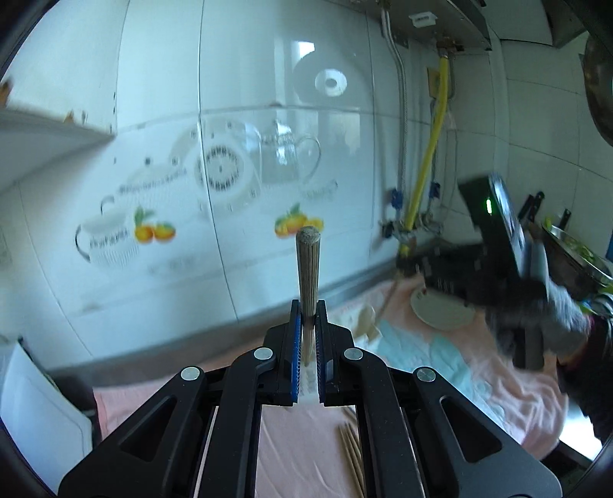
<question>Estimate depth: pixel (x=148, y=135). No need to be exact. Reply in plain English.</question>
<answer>The estimated depth of pixel (x=148, y=135) from the camera is 9 inches.</answer>
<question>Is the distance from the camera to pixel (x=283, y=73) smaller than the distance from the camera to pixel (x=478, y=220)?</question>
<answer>No</answer>
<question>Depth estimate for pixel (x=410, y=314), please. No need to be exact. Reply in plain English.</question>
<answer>Pixel (x=410, y=314) lies at roughly 22 inches from the camera.</answer>
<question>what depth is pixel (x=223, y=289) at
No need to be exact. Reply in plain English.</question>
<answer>The z-distance from the camera to pixel (x=223, y=289) is 15 inches.</answer>
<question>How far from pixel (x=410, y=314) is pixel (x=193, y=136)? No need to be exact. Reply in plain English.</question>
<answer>A straight line from pixel (x=193, y=136) to pixel (x=410, y=314) would be 24 inches long.</answer>
